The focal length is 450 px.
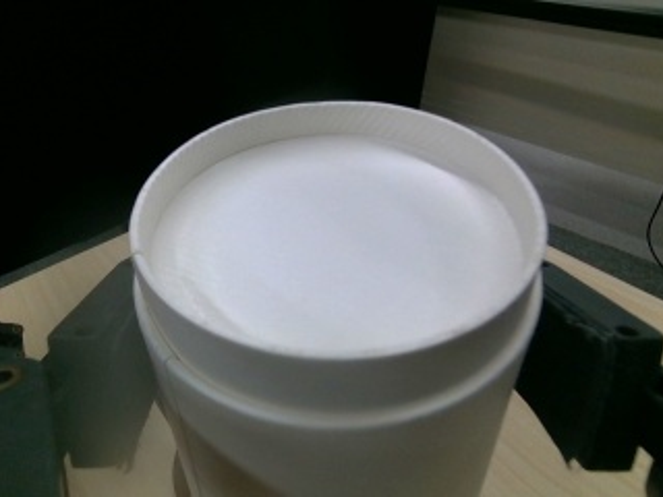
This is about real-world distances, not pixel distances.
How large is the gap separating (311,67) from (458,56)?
0.818m

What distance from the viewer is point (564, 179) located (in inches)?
63.77

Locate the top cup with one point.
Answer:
[338,311]

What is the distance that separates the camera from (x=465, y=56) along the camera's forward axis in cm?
162.2

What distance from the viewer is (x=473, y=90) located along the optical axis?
1.659m

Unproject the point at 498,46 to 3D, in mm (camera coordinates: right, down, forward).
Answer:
(544, -666, 1533)

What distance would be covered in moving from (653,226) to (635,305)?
4.173 feet

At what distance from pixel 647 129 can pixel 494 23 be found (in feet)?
1.826

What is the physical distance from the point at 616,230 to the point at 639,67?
528mm

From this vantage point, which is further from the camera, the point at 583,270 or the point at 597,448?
the point at 583,270

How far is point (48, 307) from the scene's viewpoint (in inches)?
17.69

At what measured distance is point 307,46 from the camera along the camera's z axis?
1.008 meters

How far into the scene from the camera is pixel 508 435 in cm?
34.4

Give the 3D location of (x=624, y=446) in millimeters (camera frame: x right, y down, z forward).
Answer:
(47, 32, 77)

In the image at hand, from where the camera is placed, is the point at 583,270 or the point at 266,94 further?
the point at 266,94

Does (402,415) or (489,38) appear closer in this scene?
(402,415)

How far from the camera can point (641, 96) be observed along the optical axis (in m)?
1.340

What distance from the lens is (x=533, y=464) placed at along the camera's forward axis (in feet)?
1.077
